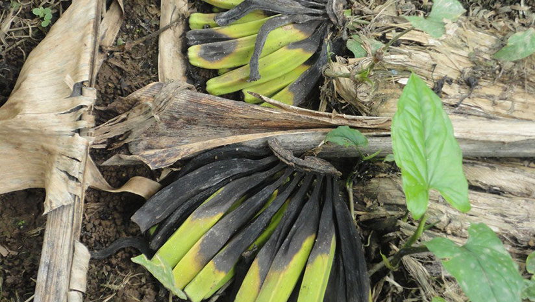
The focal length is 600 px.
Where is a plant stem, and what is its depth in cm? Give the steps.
Position in the image: (397, 258)
Edges: (368, 271), (424, 246)
Size in pixels = √((424 - 368)² + (271 - 246)²) = 61 px
Physical size ≈ 6.3 cm
Distance = focal length × physical size / size in pixels = 600 × 6.3 / 61 = 62.0 cm
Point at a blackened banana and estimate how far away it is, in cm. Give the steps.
Position in the image: (193, 187)
Edges: (131, 218), (274, 156)
Size in pixels = √((274 - 131)² + (218 - 156)²) = 156 px
Physical size ≈ 16.6 cm
Distance = focal length × physical size / size in pixels = 600 × 16.6 / 156 = 63.8 cm
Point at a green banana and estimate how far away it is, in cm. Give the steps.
Position in the image: (209, 216)
Edges: (161, 258), (279, 164)
Size in pixels = √((279 - 161)² + (258 - 164)²) = 151 px
Physical size ≈ 15.7 cm
Distance = focal length × physical size / size in pixels = 600 × 15.7 / 151 = 62.4 cm
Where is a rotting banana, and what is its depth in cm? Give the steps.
Position in the image: (245, 48)
Edges: (190, 61), (315, 28)
Size in pixels = √((315 - 190)² + (61 - 28)²) = 129 px
Physical size ≈ 15.1 cm
Distance = focal length × physical size / size in pixels = 600 × 15.1 / 129 = 70.2 cm
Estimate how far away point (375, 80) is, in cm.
70.5
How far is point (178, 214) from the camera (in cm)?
62.8
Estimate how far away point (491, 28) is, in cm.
74.0
